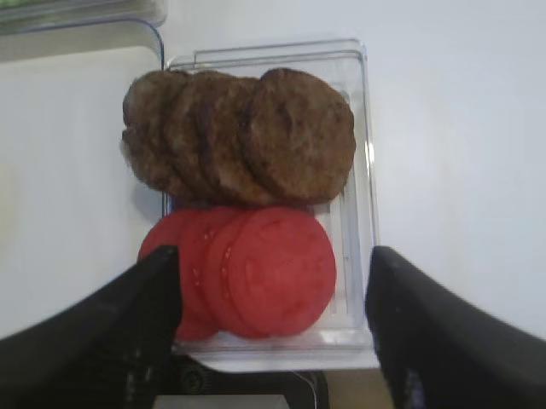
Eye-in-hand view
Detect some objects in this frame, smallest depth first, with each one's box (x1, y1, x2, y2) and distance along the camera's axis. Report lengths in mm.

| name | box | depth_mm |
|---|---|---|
| brown meat patty | [121, 127, 195, 201] | 242 |
| brown meat patty | [123, 71, 191, 150] | 243 |
| brown meat patty | [164, 72, 233, 203] | 246 |
| red tomato slice | [202, 213, 266, 338] | 247 |
| red tomato slice | [137, 210, 199, 260] | 248 |
| brown meat patty | [197, 78, 276, 205] | 248 |
| red tomato slice | [175, 309, 218, 341] | 249 |
| red tomato slice | [179, 207, 240, 322] | 253 |
| red tomato slice | [228, 207, 336, 336] | 263 |
| brown meat patty | [240, 68, 356, 204] | 266 |
| clear plastic tray | [167, 40, 377, 354] | 294 |

